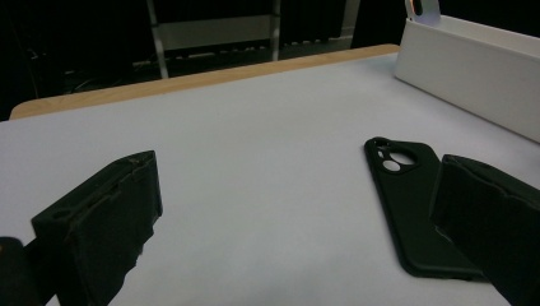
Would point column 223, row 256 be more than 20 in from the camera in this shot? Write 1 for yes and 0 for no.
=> 0
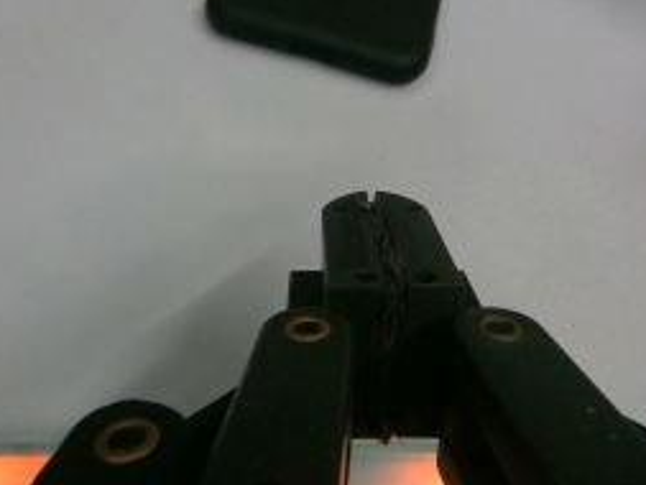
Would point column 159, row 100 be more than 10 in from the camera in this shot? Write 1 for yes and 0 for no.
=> 0
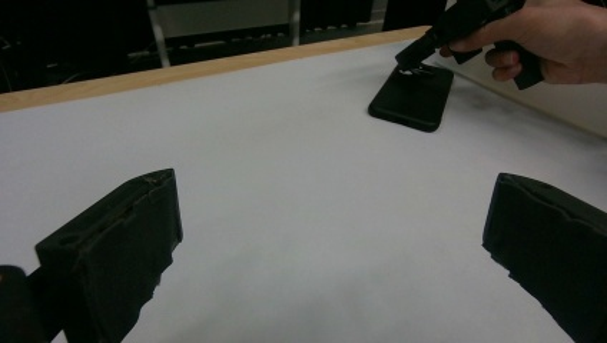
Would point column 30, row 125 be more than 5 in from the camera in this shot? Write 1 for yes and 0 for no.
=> 1
